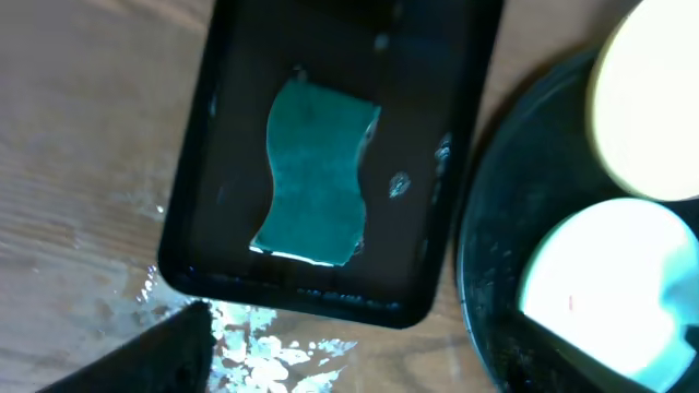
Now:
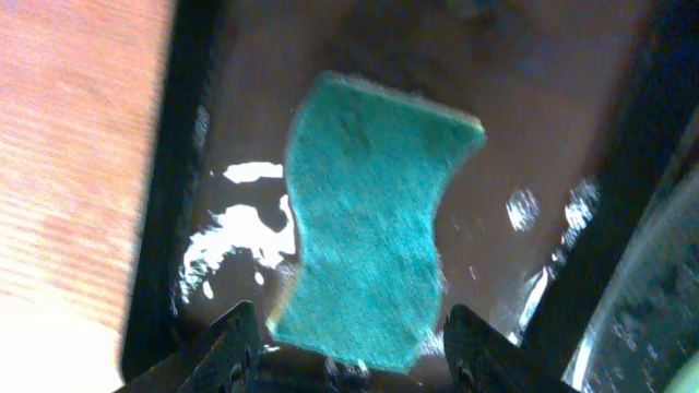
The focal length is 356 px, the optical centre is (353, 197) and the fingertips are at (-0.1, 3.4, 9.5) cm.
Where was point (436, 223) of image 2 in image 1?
[359, 172]
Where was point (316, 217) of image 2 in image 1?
[284, 165]
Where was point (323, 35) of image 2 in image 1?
[290, 58]
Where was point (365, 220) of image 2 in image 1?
[315, 165]
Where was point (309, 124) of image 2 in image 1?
[281, 108]
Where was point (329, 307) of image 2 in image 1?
[292, 222]
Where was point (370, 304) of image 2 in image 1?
[320, 219]
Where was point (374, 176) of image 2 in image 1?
[320, 138]
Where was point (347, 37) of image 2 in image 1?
[304, 59]
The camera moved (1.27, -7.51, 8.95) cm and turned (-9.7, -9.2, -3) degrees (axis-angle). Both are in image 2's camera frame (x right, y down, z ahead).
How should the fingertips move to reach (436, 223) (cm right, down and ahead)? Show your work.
In image 1: (359, 172)
Lens distortion: small
With the camera's turn undone = (359, 172) rotated by (9.7, 9.2, 3) degrees = (421, 111)
Disparity in y = 111 − 223 = -112 px
Pixels from centre = 111 − 197 = -86 px
Depth = (focal length × move down − pixels from centre × move ahead) / disparity = (356 × (-7.51) − (-86) × 8.95) / (-112) = (-2673.56 − (-769.7)) / (-112) = -1903.86 / (-112) = 17.0 cm
Right of the camera = (x − centre x) × depth / focal length = (436 − 353) × 17.0 / 356 = 4.0 cm
Down from the camera = (y − centre y) × depth / focal length = (223 − 197) × 17.0 / 356 = 1.2 cm
Offset = (right, down, depth) − fingertips = (4.0, 1.2, 17.0) − (-0.1, 3.4, 9.5) = (4.1, -2.2, 7.5) cm
Would the fingertips close on that exact spot? no
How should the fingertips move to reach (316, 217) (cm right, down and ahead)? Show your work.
In image 1: (284, 165)
Lens distortion: small
With the camera's turn undone = (284, 165) rotated by (9.7, 9.2, 3) degrees = (344, 102)
Disparity in y = 102 − 217 = -115 px
Pixels from centre = 102 − 197 = -95 px
Depth = (focal length × move down − pixels from centre × move ahead) / disparity = (356 × (-7.51) − (-95) × 8.95) / (-115) = (-2673.56 − (-850.25)) / (-115) = -1823.31 / (-115) = 15.9 cm
Right of the camera = (x − centre x) × depth / focal length = (316 − 353) × 15.9 / 356 = -1.7 cm
Down from the camera = (y − centre y) × depth / focal length = (217 − 197) × 15.9 / 356 = 0.9 cm
Offset = (right, down, depth) − fingertips = (-1.7, 0.9, 15.9) − (-0.1, 3.4, 9.5) = (-1.6, -2.5, 6.4) cm
Would the fingertips close on that exact spot? no
